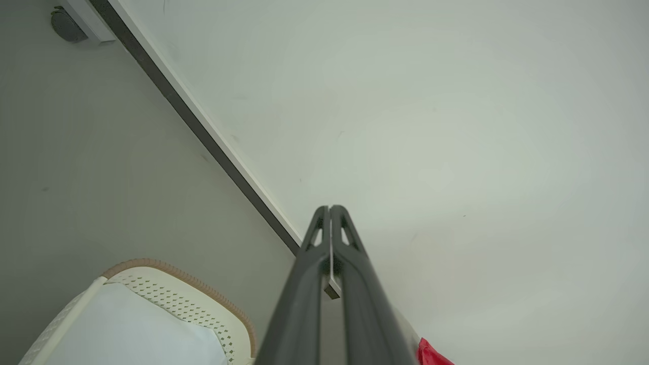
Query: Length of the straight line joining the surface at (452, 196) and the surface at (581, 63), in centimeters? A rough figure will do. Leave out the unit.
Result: 41
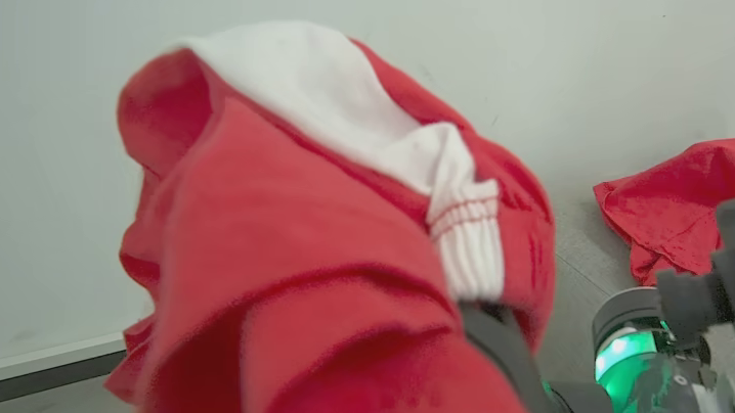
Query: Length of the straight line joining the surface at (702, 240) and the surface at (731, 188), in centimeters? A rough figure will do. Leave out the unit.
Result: 7
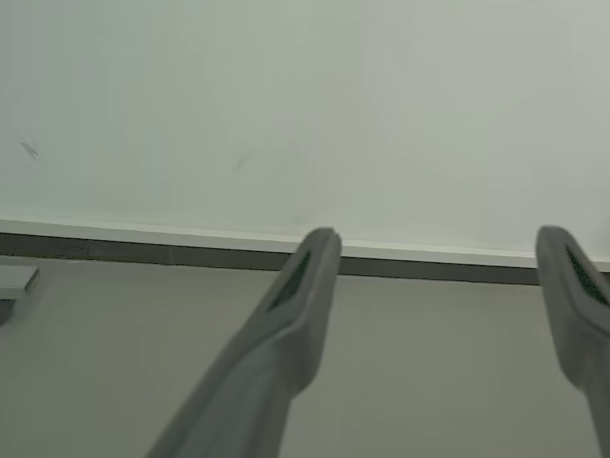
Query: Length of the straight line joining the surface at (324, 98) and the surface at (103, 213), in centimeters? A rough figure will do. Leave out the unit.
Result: 36
